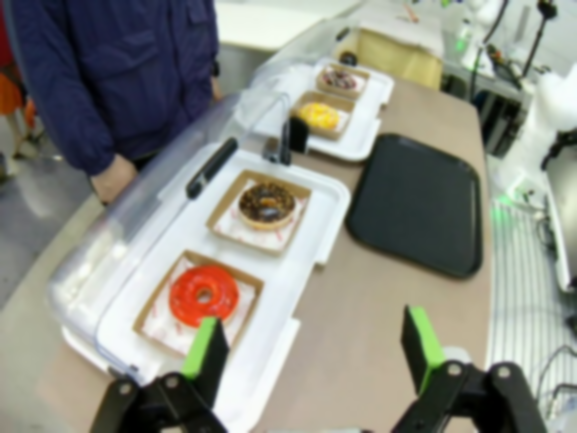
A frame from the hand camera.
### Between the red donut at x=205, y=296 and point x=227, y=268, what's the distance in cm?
About 5.1 centimeters

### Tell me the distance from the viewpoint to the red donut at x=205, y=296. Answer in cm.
About 43.4 centimeters

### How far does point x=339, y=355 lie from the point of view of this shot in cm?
About 41.4 centimeters

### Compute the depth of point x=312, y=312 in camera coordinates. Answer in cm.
About 45.4 centimeters

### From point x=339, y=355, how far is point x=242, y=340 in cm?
About 13.3 centimeters

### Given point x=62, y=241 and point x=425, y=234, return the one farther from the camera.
Point x=62, y=241

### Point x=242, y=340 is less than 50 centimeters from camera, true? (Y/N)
Y

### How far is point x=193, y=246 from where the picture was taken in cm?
About 50.8 centimeters

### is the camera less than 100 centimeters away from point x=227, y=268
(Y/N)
Y

